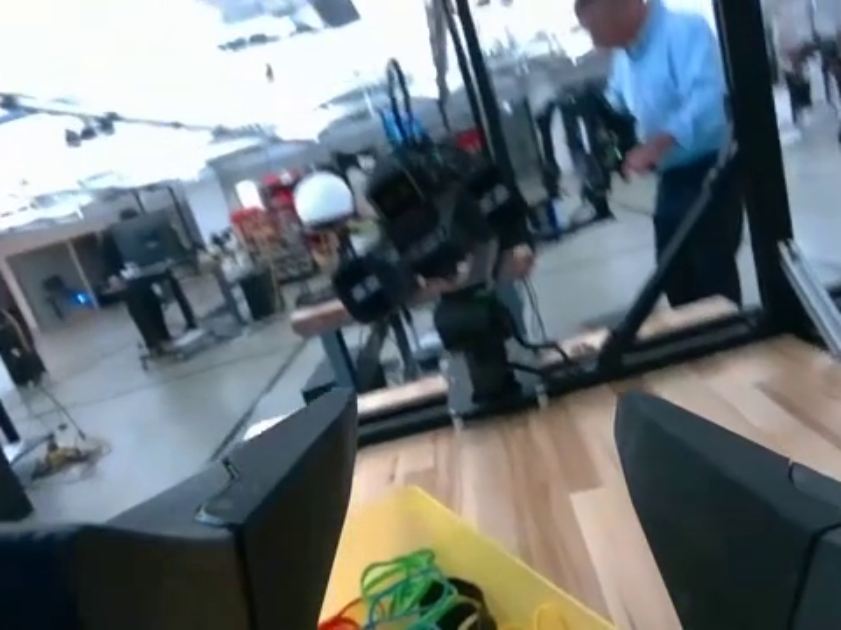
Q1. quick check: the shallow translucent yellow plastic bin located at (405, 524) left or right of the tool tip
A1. Left.

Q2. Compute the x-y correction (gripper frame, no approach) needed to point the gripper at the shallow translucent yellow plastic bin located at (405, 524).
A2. Left by 0.046 m, then down by 0.262 m.

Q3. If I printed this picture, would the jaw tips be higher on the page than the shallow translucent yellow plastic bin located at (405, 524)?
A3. Yes.

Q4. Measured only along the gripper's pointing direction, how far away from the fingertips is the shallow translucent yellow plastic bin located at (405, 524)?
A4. 0.285 m.

